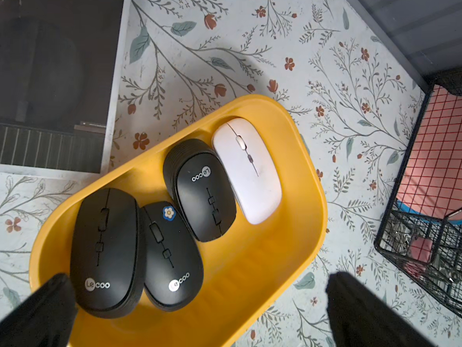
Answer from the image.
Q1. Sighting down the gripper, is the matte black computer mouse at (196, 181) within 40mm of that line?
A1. No.

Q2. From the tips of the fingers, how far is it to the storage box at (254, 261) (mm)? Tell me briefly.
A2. 207mm, roughly.

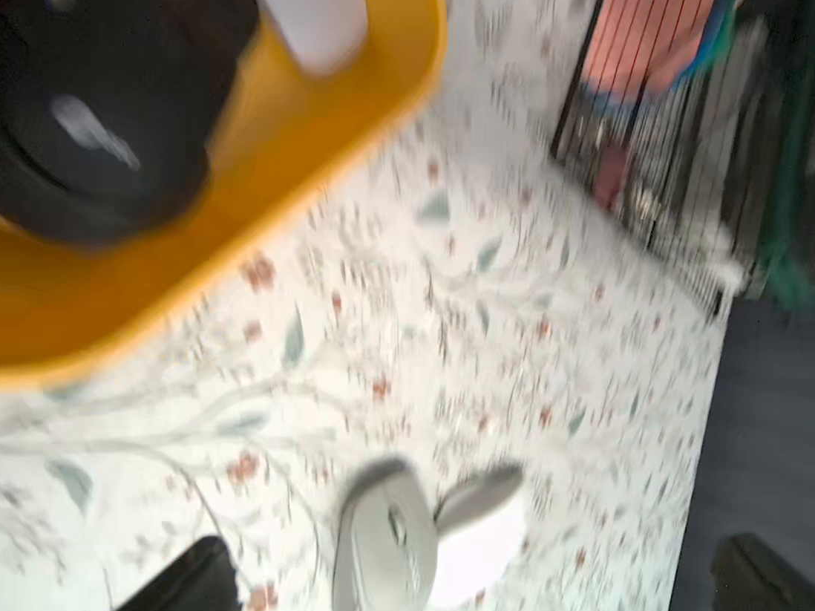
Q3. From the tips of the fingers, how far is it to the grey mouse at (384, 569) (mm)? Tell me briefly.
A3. 230mm, roughly.

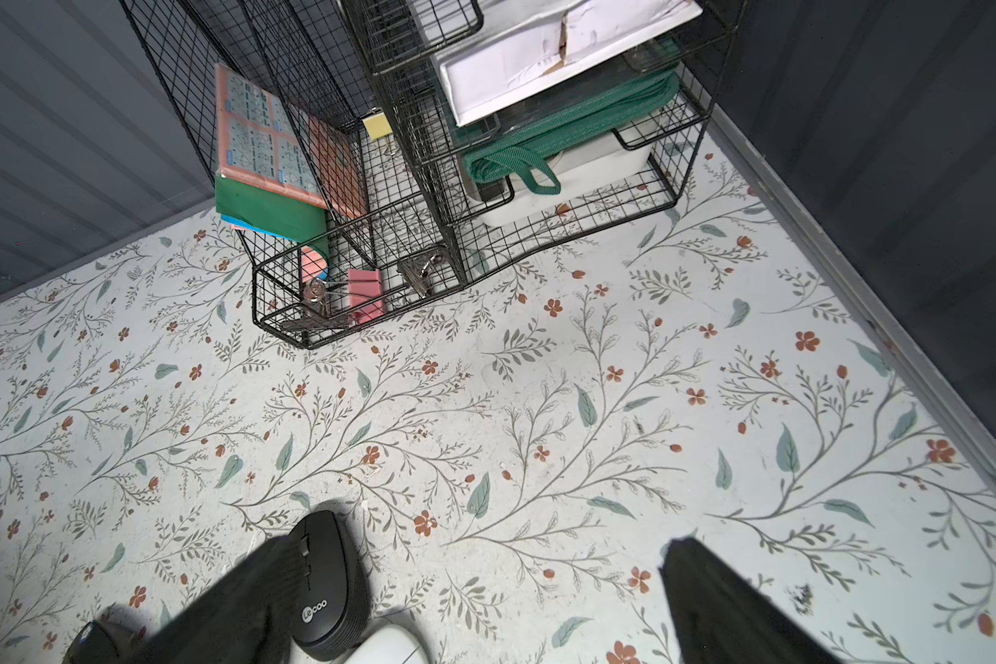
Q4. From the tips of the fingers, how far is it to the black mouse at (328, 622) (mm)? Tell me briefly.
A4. 265mm, roughly.

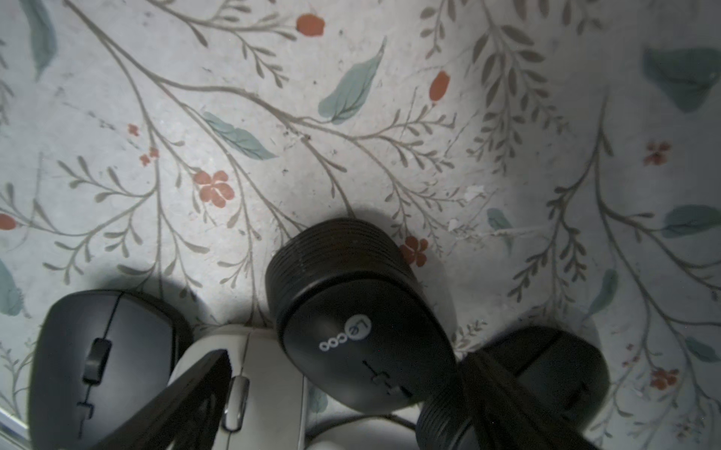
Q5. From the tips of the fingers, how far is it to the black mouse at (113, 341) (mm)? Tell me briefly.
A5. 97mm, roughly.

